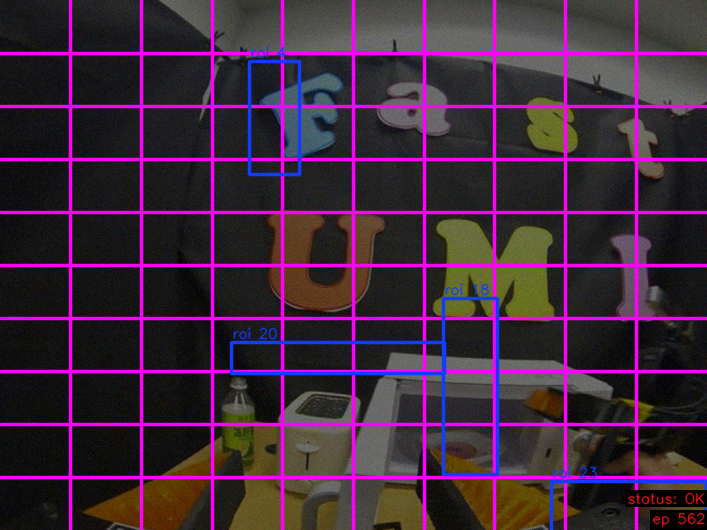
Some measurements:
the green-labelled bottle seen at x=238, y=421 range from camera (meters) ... 0.540
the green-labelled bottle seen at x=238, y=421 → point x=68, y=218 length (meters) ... 0.619
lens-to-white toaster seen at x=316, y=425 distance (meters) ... 0.499
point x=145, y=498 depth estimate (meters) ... 0.081
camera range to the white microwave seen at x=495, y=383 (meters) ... 0.508
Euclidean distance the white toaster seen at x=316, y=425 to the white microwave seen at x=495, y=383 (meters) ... 0.289
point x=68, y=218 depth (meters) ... 0.617
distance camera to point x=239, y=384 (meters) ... 0.564
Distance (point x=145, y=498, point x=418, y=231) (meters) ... 0.920
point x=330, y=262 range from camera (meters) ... 0.941
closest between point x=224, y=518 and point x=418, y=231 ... point x=224, y=518
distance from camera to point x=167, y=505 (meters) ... 0.081
